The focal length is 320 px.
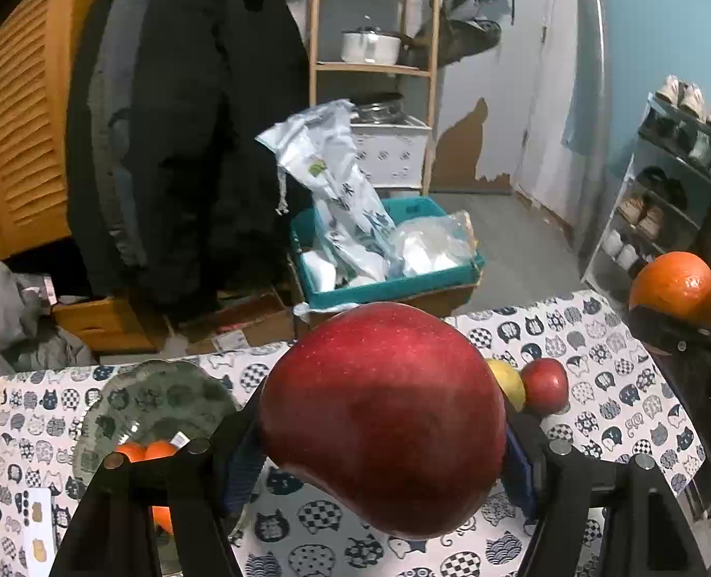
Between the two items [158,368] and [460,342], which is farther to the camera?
[158,368]

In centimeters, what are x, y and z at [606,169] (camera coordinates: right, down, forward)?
(117.8, -58.4, 109.4)

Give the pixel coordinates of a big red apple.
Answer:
(382,420)

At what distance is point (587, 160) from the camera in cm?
115.9

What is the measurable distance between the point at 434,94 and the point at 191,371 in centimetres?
76.6

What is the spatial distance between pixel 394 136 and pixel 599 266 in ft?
3.441

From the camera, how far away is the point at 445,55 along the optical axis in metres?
0.666

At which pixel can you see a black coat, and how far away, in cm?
(187,143), 42.0 cm

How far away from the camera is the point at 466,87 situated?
1.346m

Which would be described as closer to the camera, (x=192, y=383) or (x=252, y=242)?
(x=192, y=383)

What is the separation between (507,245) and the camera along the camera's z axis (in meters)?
1.350

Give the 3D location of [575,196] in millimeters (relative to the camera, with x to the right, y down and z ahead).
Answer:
(1199, -522, 1407)

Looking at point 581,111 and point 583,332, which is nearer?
point 583,332

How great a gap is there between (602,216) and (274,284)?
57.24 inches

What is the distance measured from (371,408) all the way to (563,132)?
1926mm

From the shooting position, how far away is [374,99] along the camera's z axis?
0.781 meters

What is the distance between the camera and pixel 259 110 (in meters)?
0.487

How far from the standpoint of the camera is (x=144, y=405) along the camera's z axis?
1.065ft

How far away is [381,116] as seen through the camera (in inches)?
30.37

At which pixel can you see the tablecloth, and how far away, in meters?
(613, 389), 0.352 meters
